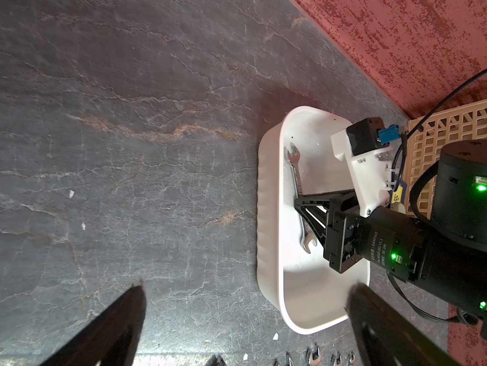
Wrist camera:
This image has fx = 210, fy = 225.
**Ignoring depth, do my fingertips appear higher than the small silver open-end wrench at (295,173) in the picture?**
no

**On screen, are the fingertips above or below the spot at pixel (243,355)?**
above

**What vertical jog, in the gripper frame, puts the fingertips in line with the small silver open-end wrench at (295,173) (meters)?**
down by 0.058 m

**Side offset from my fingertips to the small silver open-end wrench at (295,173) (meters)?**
right by 0.075 m

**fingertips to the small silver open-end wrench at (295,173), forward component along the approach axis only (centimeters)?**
approximately 23.0 cm

